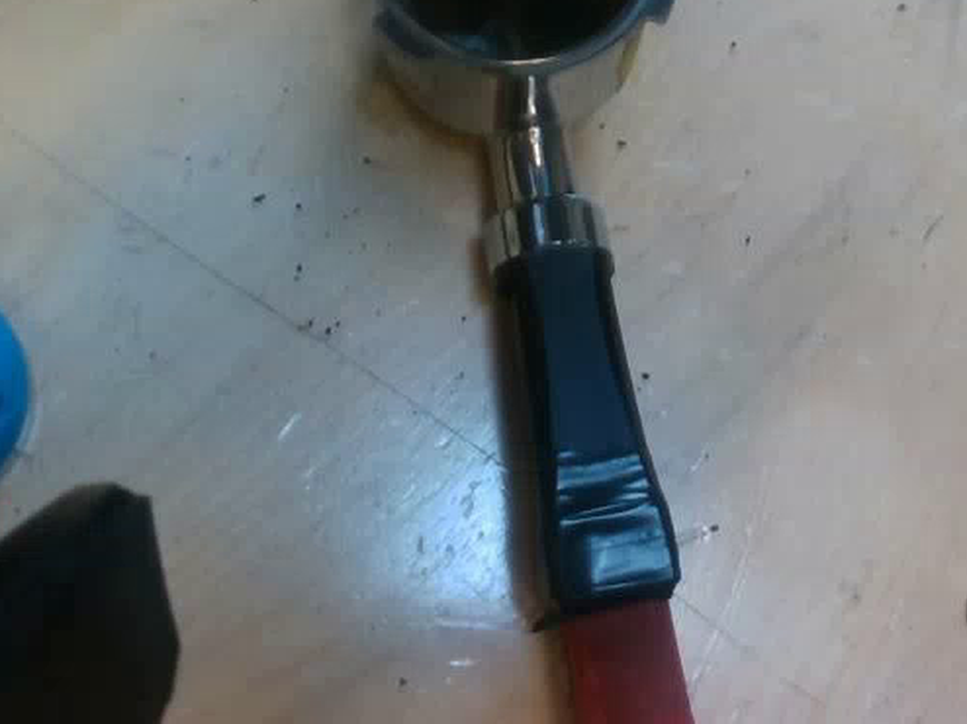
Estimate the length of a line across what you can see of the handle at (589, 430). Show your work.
Real span ≈ 7.1 cm
Endpoints: (557, 247), (619, 600)
Apparent span = √((619 − 557)² + (600 − 247)²) = 358 px
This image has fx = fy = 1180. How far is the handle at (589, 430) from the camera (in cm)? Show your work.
Depth = focal length × real span ÷ apparent span = 1180 × 7.1 ÷ 358 = 23.4 cm
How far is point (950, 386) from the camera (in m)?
0.273
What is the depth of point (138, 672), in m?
0.112
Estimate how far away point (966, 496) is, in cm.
26.6
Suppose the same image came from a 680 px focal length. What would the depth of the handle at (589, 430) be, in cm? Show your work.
Depth = focal length × real span ÷ apparent span = 680 × 7.1 ÷ 358 = 13.5 cm
